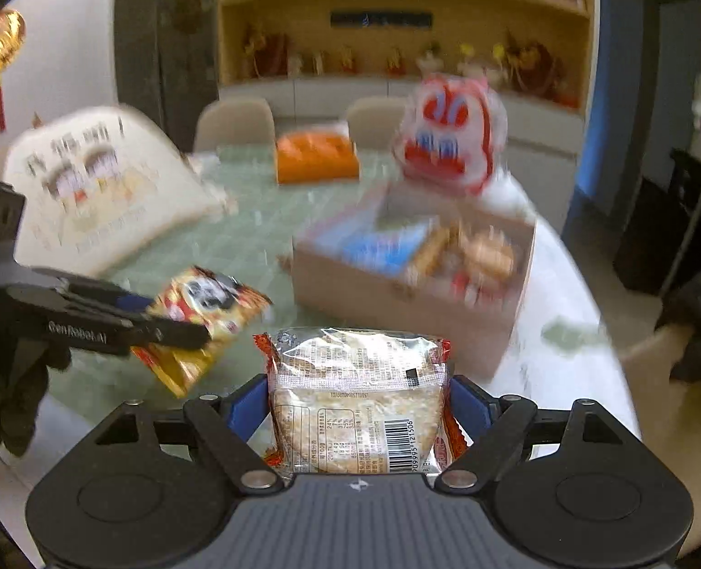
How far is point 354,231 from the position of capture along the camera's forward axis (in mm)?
388

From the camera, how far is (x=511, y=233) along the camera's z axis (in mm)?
364

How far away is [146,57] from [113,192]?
176.8 centimetres

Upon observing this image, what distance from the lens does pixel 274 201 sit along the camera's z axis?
537 mm

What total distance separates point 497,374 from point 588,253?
231.3 centimetres

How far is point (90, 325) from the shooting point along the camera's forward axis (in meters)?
0.13

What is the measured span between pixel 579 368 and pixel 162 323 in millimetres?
329

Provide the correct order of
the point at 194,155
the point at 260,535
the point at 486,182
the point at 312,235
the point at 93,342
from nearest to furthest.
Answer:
the point at 260,535, the point at 93,342, the point at 312,235, the point at 486,182, the point at 194,155

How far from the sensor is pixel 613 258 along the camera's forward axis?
192.6 centimetres

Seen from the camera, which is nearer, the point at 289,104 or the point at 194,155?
the point at 194,155

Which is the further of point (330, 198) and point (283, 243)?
point (330, 198)

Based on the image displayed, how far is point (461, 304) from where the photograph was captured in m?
0.23

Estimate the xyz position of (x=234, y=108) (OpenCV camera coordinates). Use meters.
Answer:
(-0.510, -0.776, 1.285)

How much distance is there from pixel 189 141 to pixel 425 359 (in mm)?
1951

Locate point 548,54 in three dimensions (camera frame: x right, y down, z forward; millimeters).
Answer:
(896, -1077, 1098)

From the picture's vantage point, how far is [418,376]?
0.12 m

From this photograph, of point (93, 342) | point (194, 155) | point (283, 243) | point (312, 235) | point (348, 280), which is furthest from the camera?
point (194, 155)

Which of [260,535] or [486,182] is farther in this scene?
[486,182]

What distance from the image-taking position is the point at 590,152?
242.7 cm

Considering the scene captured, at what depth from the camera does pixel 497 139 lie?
0.50 m

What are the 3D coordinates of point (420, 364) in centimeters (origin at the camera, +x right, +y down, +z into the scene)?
(2.7, 3.0, 12.5)

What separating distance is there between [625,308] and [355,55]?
200.0cm

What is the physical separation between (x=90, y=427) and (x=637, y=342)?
202.4cm
